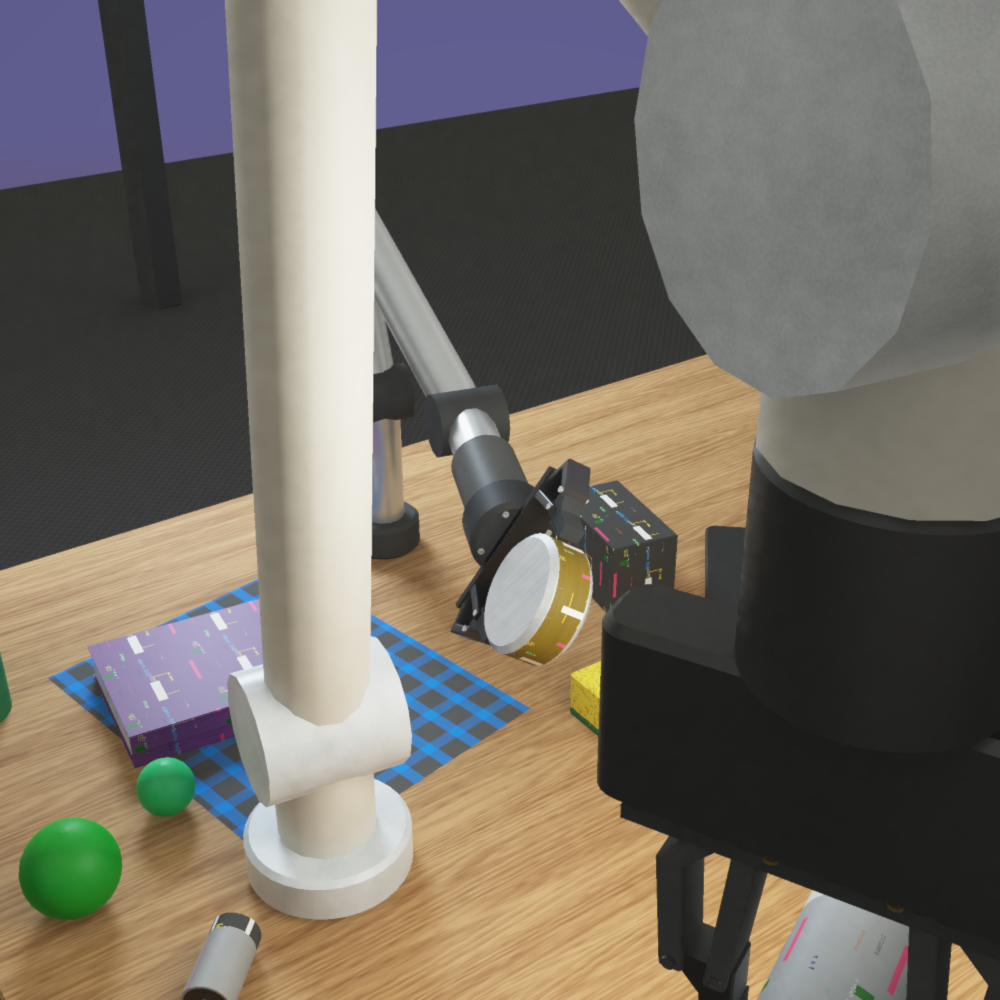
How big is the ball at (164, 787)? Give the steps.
True span ≈ 4.2 cm
Edge pixels: (144, 808), (186, 766)
Span in the image = √((186 - 144)² + (808 - 766)²) = 59 px
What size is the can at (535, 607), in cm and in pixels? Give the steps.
True span ≈ 8.2 cm
Edge pixels: (515, 658), (562, 542)
Span in the image = √((562 - 515)² + (658 - 542)²) = 125 px
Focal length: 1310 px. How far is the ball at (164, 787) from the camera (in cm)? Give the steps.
Depth = focal length × true span / span in the image = 1310 × 4.2 / 59 = 93.3 cm
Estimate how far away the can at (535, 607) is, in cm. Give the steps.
Depth = focal length × true span / span in the image = 1310 × 8.2 / 125 = 85.9 cm
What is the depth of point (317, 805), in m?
0.867
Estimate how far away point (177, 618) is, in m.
1.209
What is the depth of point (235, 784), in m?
1.009
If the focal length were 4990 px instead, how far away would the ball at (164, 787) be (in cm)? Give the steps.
Depth = focal length × true span / span in the image = 4990 × 4.2 / 59 = 355.2 cm
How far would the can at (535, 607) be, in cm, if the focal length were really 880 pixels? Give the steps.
Depth = focal length × true span / span in the image = 880 × 8.2 / 125 = 57.7 cm
